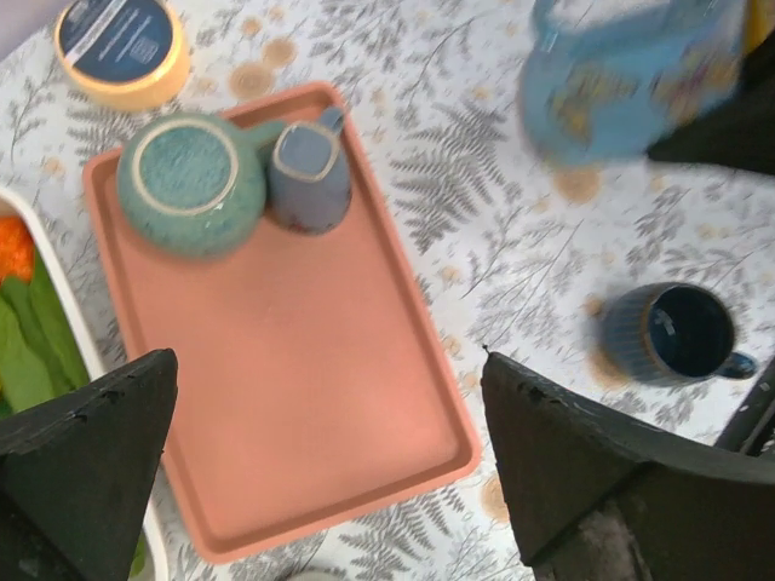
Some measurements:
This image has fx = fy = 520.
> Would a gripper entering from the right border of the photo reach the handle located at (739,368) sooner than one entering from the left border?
yes
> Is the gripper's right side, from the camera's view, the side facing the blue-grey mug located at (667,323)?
yes
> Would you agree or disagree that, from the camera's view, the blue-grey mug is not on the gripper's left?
agree
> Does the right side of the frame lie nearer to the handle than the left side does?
yes
